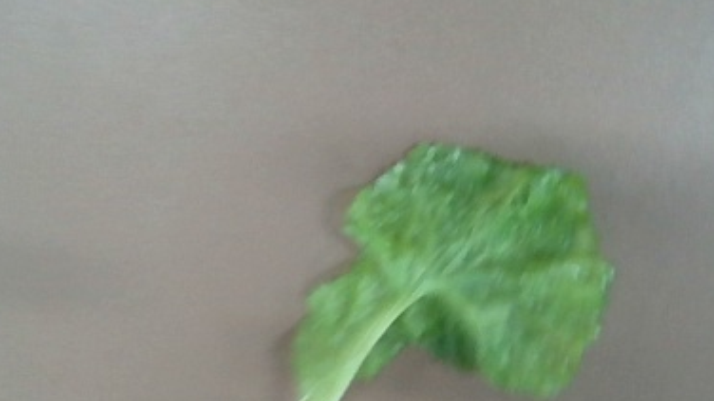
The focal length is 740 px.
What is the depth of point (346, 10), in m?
0.329
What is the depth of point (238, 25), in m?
0.328
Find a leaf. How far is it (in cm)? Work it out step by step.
Pixel: (479, 268)
Endpoints: (310, 299), (596, 252)
Span in pixels = sqrt((596 - 310)^2 + (299 - 252)^2) = 290 px
True span: about 14.2 cm
Depth = focal length * true span / span in pixels = 740 * 14.2 / 290 = 36.2 cm
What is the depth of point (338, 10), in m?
0.328
